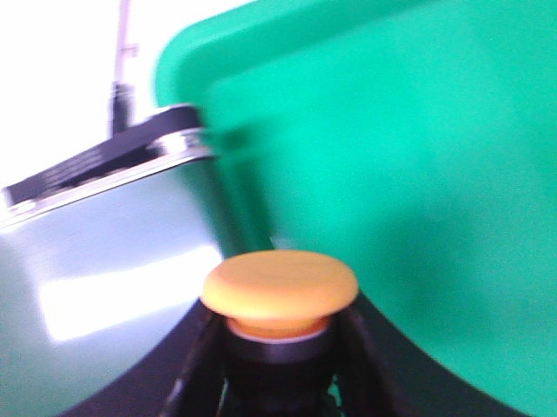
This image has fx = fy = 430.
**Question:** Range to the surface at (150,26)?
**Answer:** 26.5 centimetres

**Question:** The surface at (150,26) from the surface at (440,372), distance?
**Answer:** 25.8 centimetres

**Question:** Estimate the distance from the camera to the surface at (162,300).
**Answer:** 18.3 centimetres

